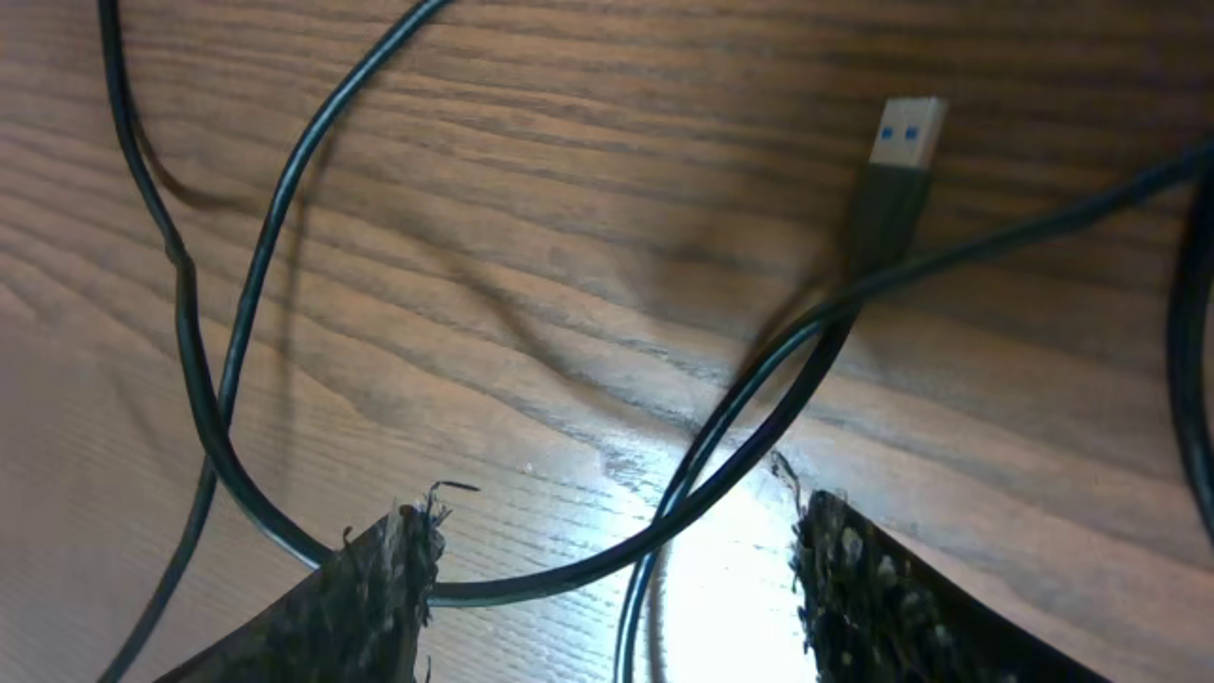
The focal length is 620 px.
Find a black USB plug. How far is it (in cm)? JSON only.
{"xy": [901, 160], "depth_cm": 12.2}
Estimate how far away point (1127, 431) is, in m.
0.118
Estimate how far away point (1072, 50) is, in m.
0.112
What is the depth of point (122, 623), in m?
0.251
